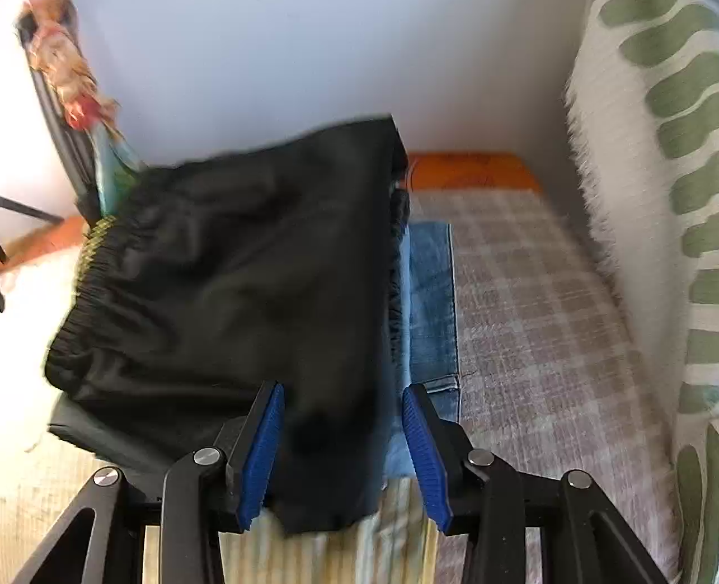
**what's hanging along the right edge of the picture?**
a patterned fabric, maybe a curtain

**depth from camera for the black pants at 237,286
Reply in plain English.**
About 0.165 m from the camera.

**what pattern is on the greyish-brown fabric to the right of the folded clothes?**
a plaid check

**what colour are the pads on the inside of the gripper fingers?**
blue

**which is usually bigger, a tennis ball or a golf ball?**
a tennis ball

